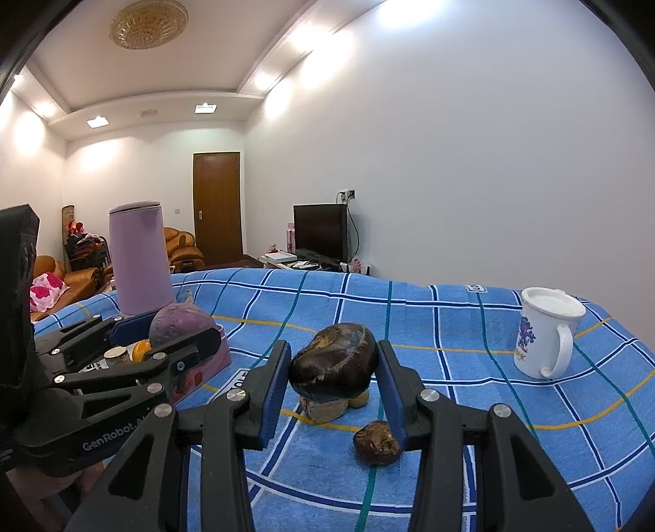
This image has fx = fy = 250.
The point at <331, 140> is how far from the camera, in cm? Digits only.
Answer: 196.3
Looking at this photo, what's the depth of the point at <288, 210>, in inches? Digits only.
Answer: 110.9
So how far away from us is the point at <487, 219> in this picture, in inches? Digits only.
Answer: 41.7
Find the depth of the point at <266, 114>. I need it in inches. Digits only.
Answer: 119.1
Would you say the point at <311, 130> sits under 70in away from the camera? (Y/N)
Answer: N
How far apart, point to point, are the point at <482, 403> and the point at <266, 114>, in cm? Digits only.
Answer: 398.7
